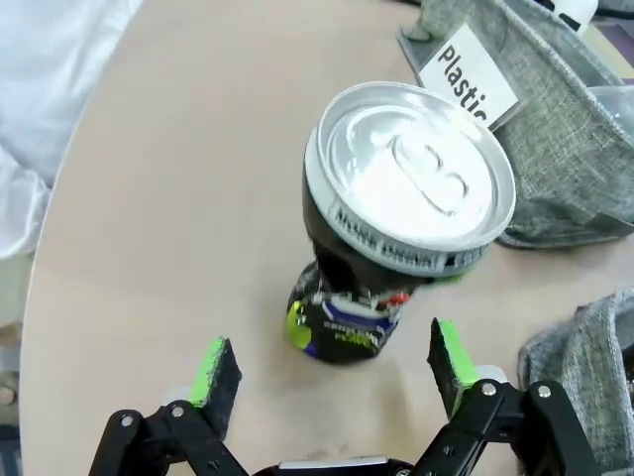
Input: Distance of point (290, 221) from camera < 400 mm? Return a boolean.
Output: true
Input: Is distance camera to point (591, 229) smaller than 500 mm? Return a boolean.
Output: true
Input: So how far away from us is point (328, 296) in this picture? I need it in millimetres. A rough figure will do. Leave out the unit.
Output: 136
